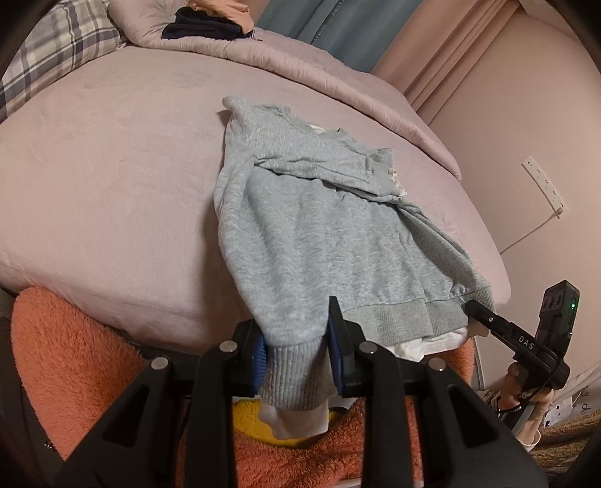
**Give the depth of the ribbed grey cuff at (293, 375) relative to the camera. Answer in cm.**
9.4 centimeters

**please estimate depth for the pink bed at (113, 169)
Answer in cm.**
18.1 centimeters

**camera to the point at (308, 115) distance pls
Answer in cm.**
48.1 centimeters

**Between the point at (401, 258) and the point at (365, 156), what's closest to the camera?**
the point at (401, 258)

